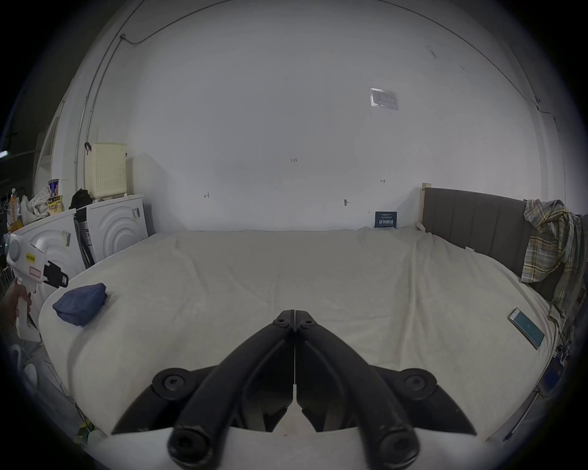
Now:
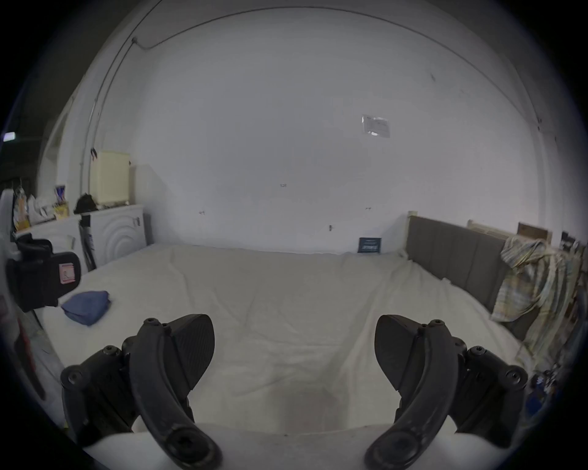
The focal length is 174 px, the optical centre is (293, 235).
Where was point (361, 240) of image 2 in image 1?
[377, 214]
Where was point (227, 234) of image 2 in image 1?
[235, 217]
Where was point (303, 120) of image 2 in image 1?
[309, 94]
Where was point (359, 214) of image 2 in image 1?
[373, 188]
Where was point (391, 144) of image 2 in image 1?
[400, 117]
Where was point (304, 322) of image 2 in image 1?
[344, 296]
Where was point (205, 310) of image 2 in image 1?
[222, 293]
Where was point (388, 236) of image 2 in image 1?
[403, 209]
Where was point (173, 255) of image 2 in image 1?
[178, 242]
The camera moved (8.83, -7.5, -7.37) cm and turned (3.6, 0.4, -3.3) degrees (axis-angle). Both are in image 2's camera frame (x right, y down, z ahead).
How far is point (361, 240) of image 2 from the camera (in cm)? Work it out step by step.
Same point in image 1: (377, 214)
Lens distortion: too large to triangulate
Estimated depth ≈ 122.1 cm
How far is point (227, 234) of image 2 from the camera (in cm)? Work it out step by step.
Same point in image 1: (235, 217)
Lens distortion: small
Corrected for the turn = (235, 217) rotated by (-3.6, -0.4, 3.3) degrees = (235, 225)
Parallax in y = 225 - 234 = -9 px, too small to triangulate
Estimated depth ≈ 127.2 cm
